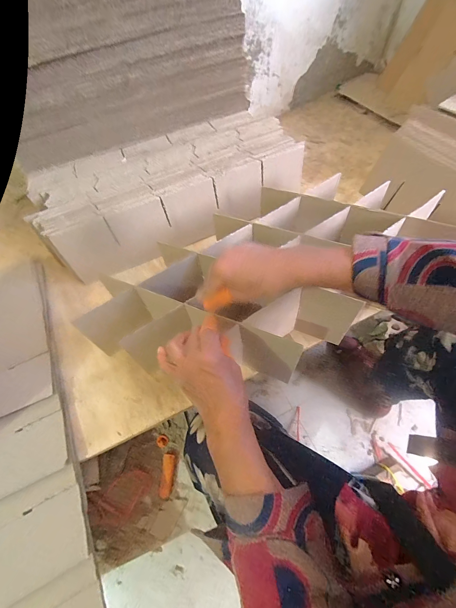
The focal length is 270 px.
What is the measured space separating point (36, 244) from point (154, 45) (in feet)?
1.65

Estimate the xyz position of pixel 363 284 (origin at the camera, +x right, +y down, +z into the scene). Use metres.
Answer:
(0.138, -0.019, 0.274)

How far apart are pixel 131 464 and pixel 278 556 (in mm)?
341

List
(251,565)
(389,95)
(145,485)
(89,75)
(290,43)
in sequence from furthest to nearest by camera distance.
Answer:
(389,95) → (290,43) → (89,75) → (145,485) → (251,565)

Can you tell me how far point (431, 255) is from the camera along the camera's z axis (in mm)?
245

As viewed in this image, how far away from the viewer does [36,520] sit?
14.52 inches

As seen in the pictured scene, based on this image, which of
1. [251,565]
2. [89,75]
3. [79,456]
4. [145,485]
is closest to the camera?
[251,565]

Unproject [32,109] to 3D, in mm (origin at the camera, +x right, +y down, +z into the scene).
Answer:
(-383, -380, 524)

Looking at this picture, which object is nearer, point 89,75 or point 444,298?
point 444,298

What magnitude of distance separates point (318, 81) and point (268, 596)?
122.7 centimetres

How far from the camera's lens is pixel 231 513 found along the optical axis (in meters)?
0.26

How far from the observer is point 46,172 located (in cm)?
60.1

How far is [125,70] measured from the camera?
1.807 ft

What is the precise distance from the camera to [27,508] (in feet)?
1.23

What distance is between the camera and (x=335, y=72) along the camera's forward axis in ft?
2.95

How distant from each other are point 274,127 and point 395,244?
517 mm

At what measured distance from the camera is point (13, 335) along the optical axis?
528 mm

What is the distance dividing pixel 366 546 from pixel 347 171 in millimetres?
794

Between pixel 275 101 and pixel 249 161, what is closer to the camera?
pixel 249 161

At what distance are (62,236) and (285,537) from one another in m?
0.57

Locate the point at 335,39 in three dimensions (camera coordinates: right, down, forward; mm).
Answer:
(328, -808, 821)

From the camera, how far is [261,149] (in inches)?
23.40

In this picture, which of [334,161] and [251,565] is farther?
[334,161]
